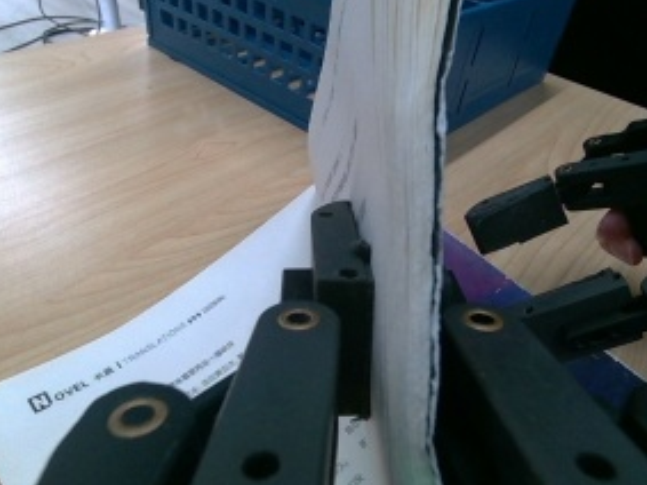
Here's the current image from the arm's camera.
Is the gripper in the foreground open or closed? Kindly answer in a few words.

Closed around the pages.

How far is the white printed sheet seen at (177, 330) from where the picture was taken?

~20.5cm

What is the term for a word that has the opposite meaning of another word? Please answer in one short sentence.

Such a word is called an antonym.

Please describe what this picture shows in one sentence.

Black gripper fingers hold the pages of an open book upright above a light wooden table, with a blue plastic basket behind and another black mechanical hand at the right.

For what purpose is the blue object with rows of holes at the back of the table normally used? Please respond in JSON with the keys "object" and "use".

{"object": "plastic basket", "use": "storing and carrying items"}

